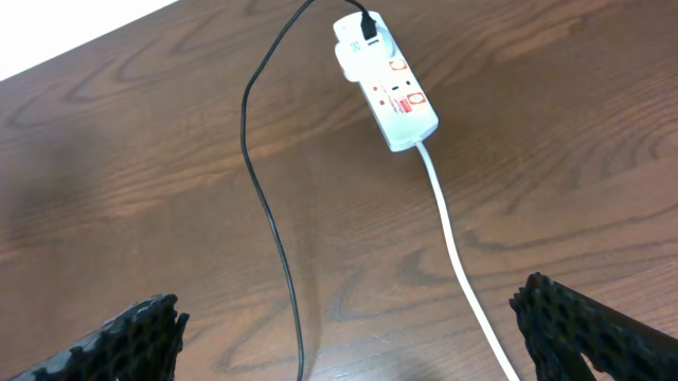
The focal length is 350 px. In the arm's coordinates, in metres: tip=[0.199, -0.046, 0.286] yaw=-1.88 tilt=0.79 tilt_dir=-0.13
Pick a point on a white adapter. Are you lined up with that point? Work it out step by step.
White adapter: pixel (373, 62)
Going straight down, the gripper lands at: (387, 313)
Gap right in the picture ≈ -0.001 m
Gap up in the picture ≈ 0.285 m
Picture right, in the arm's axes = (cos(yaw), sin(yaw)) = (cos(-1.88), sin(-1.88)) = (-0.304, -0.953)
Picture up, in the arm's axes = (-sin(yaw), cos(yaw)) = (0.953, -0.304)
Move = gap right × picture right + gap up × picture up = -0.001 × (-0.304, -0.953) + 0.285 × (0.953, -0.304) = (0.272, -0.086) m
New position = tip + move = (0.199, -0.046) + (0.272, -0.086) = (0.471, -0.132) m
Distance to move = √(0.272² + (-0.086)²) = 0.285 m
Lined up (within 0.02 m)? 0.285 ≥ 0.02, so no
